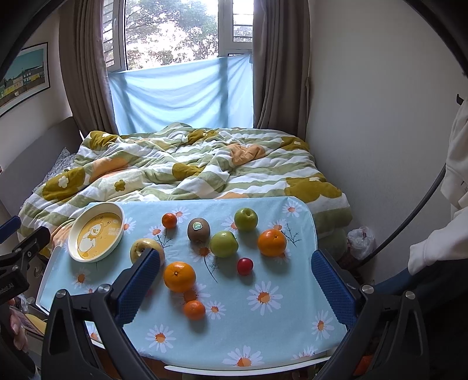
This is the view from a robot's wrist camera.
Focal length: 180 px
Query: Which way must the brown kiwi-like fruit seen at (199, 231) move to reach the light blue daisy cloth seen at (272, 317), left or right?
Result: right
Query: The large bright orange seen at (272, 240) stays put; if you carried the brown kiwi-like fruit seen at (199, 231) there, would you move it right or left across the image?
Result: right
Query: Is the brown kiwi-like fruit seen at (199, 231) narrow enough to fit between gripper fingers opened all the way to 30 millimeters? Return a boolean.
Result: false
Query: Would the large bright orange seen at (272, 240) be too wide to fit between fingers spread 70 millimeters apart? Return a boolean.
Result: false
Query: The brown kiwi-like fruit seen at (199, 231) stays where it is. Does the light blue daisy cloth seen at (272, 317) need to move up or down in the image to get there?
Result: up
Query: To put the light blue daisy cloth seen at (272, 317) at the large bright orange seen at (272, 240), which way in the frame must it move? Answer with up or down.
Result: up
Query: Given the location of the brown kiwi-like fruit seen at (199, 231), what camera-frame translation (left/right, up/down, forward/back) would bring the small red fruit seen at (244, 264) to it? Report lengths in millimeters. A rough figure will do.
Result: 92 millimeters left / 55 millimeters up / 45 millimeters forward
